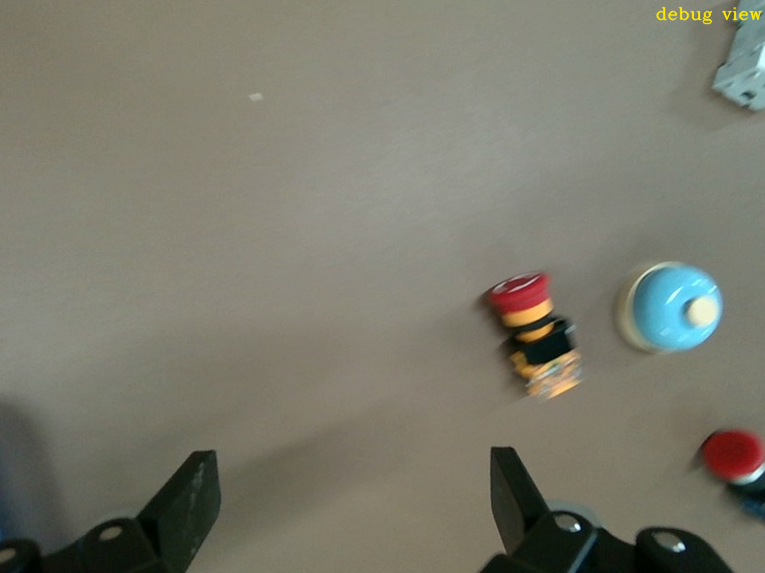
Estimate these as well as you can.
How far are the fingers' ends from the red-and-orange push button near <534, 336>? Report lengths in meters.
0.174
